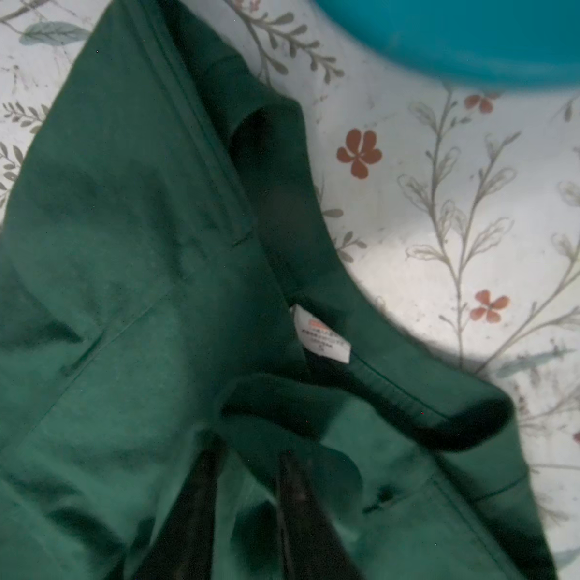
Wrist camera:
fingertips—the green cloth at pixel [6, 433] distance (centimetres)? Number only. 15.8
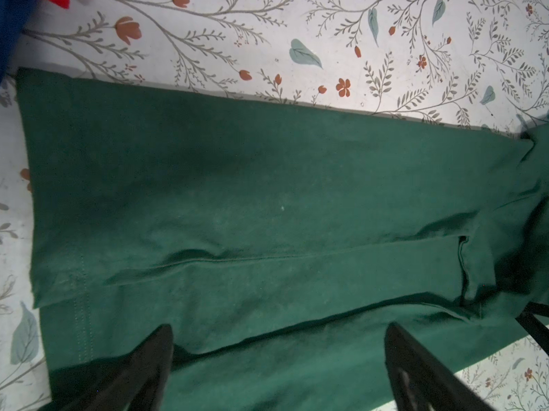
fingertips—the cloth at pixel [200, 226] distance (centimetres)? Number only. 10.0
